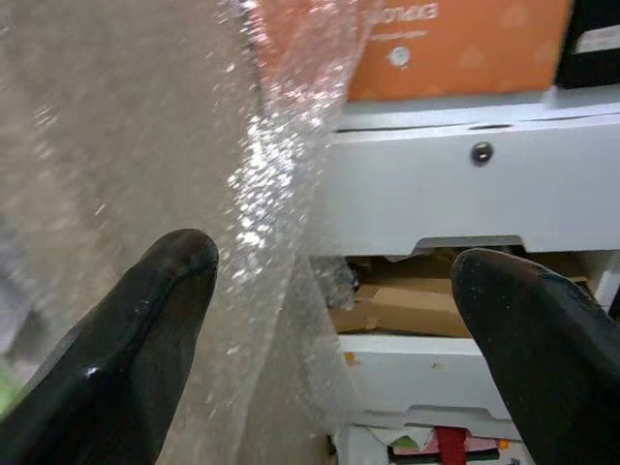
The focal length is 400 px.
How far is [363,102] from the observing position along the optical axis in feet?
1.261

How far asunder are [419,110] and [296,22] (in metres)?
0.145

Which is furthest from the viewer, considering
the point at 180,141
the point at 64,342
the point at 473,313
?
the point at 180,141

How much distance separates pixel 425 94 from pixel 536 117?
0.342 ft

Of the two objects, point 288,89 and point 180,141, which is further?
point 288,89

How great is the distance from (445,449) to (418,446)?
0.168 ft

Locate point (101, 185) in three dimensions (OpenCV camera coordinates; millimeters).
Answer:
(-95, -21, 174)

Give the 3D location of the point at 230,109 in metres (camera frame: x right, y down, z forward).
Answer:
(-0.058, -0.085, 0.272)

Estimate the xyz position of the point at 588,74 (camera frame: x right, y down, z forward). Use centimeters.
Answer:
(23.1, -13.3, 32.7)

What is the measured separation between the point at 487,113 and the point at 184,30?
0.916 feet

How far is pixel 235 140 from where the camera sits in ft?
0.898

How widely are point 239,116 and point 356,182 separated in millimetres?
158

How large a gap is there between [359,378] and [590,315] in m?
0.515

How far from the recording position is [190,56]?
0.235 meters

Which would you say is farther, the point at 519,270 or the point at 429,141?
the point at 429,141

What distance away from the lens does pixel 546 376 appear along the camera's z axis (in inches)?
2.66

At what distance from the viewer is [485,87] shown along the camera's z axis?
1.158ft

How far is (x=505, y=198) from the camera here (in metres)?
0.388

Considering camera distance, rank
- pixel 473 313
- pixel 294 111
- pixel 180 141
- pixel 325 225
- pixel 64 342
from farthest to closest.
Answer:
pixel 325 225 > pixel 294 111 > pixel 180 141 > pixel 473 313 > pixel 64 342

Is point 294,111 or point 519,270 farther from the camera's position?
point 294,111

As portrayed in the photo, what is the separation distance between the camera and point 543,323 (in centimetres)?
6.8

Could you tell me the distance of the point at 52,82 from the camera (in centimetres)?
15.4

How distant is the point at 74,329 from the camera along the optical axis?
63 millimetres
